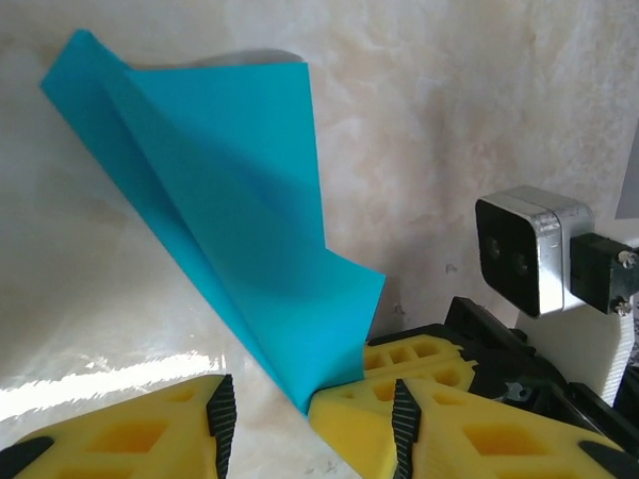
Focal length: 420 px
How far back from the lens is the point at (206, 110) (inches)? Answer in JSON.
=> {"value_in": 4.6}
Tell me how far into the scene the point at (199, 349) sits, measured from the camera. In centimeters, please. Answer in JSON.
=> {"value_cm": 13.3}
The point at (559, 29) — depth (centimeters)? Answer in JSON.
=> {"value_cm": 29.4}
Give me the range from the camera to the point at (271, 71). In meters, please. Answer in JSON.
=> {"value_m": 0.129}
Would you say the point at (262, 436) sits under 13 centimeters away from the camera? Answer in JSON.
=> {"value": false}
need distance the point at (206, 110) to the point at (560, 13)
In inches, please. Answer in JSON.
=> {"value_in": 11.4}
